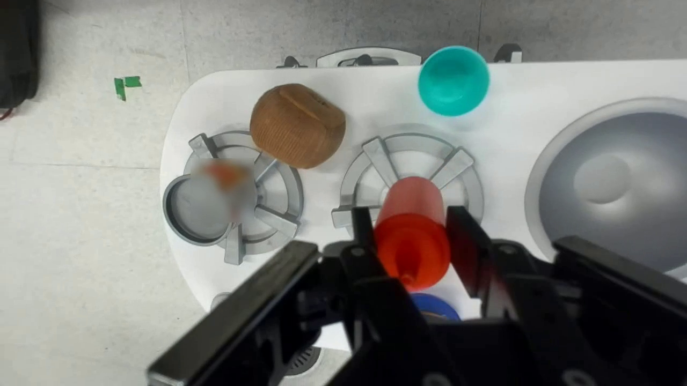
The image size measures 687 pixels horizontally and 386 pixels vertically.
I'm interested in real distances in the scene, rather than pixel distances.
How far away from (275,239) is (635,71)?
0.346m

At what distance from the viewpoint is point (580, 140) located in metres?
0.327

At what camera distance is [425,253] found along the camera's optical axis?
0.148 meters

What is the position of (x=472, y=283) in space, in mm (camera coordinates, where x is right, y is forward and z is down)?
(45, 137, 31)

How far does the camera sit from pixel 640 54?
2.196 ft

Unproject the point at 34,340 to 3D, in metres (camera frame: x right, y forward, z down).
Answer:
(-0.965, 1.230, 0.457)

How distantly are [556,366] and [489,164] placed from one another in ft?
0.974

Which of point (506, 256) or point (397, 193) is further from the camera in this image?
point (397, 193)

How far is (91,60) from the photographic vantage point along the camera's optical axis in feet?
3.041

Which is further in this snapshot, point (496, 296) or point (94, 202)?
point (94, 202)

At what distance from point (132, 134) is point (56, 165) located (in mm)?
262

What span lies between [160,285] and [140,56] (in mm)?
584

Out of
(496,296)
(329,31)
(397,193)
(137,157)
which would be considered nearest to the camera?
(496,296)

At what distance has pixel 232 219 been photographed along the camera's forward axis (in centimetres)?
33.8

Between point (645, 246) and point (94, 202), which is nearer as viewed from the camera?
point (645, 246)

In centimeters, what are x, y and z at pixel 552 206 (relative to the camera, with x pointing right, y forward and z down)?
(18.3, 34.5, 1.1)

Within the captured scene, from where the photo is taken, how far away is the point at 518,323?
88 millimetres

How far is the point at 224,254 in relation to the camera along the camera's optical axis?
413 mm

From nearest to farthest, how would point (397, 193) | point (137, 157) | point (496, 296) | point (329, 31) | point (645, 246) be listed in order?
point (496, 296) → point (397, 193) → point (645, 246) → point (329, 31) → point (137, 157)

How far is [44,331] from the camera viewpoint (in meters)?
1.210

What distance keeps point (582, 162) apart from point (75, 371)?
4.876 ft

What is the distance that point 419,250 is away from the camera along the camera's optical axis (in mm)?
148

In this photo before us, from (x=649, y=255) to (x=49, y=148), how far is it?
1.243 meters
